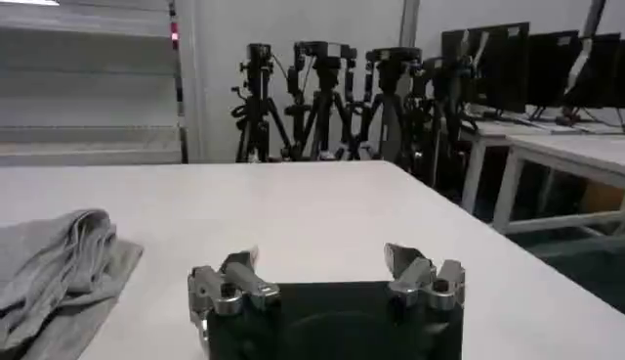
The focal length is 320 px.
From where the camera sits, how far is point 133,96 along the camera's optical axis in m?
1.25

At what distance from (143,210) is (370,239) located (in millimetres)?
324

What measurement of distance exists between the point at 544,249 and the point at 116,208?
1.84 m

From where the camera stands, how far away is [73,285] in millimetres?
287

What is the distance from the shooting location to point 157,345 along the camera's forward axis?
9.52 inches

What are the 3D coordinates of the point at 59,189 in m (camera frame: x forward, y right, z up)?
(0.527, -0.424, -0.005)

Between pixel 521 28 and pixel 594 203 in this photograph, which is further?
pixel 594 203

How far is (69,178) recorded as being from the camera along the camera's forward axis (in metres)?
0.57

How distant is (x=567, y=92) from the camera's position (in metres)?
1.46

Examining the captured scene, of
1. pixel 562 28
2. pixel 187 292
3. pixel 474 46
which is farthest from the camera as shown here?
pixel 562 28

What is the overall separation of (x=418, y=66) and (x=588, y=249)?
1345 mm

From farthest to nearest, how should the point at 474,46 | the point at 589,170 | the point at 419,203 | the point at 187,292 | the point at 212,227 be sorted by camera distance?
the point at 474,46, the point at 589,170, the point at 419,203, the point at 212,227, the point at 187,292

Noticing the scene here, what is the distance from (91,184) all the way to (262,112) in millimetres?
606

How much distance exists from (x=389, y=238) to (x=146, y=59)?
48.30 inches

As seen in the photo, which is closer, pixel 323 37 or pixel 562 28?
pixel 323 37

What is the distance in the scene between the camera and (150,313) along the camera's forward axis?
0.27 m

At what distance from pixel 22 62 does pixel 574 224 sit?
2555 millimetres

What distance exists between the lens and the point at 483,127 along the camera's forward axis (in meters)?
1.40

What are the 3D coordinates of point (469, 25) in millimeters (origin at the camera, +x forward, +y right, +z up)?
(1780, 849, 888)

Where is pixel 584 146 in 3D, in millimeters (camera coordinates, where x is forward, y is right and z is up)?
(1053, 883, 131)

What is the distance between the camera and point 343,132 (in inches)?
54.57

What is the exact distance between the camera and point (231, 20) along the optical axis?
4.733 feet

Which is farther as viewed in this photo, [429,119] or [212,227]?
[429,119]
